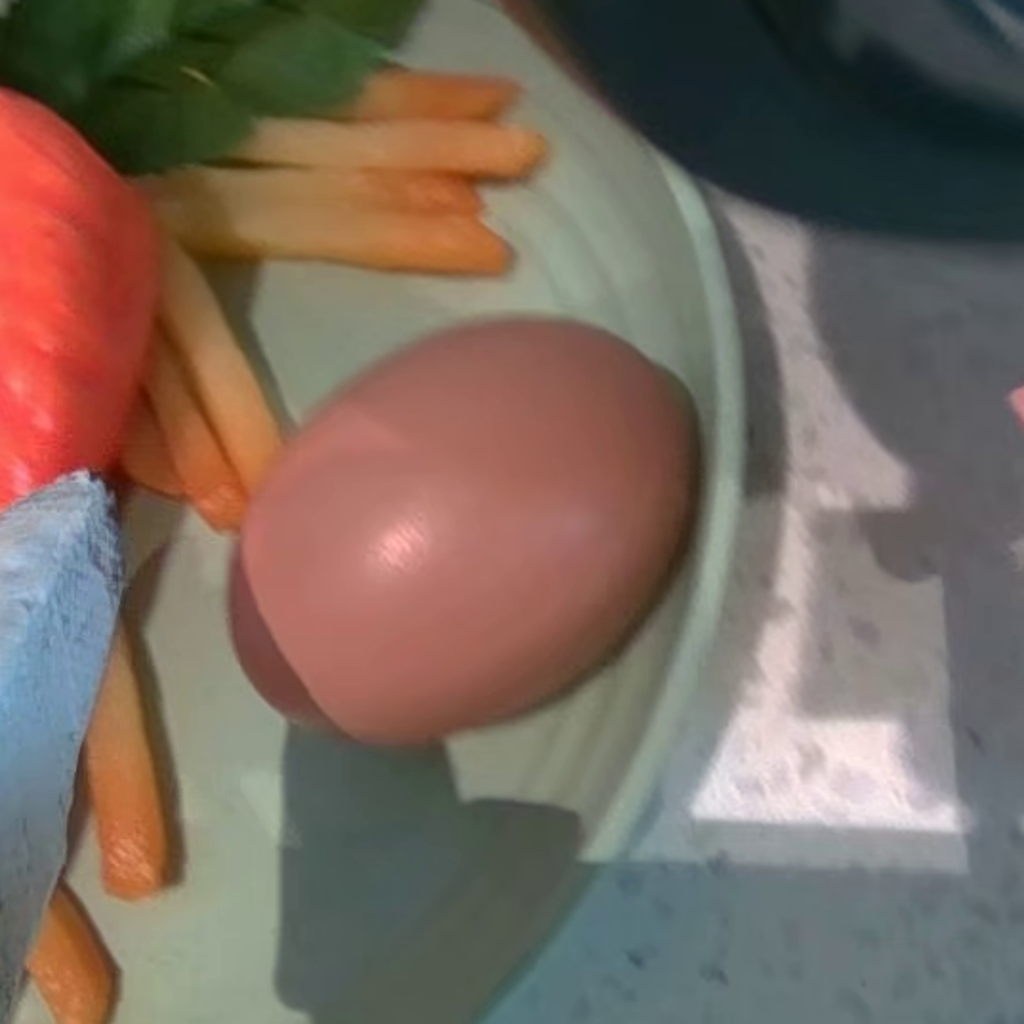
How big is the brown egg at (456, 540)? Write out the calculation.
True size ≈ 5.9 cm
Edges: (312, 721), (617, 340)
Size in the image = √((617 − 312)² + (721 − 340)²) = 488 px
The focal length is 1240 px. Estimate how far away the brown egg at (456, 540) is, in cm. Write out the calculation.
Distance from the camera = focal length × true size / size in the image = 1240 × 5.9 / 488 = 15.0 cm
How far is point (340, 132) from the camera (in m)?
0.20
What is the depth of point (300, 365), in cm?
20.0
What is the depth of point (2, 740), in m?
0.09
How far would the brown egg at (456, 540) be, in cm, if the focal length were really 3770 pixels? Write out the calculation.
Distance from the camera = focal length × true size / size in the image = 3770 × 5.9 / 488 = 45.6 cm
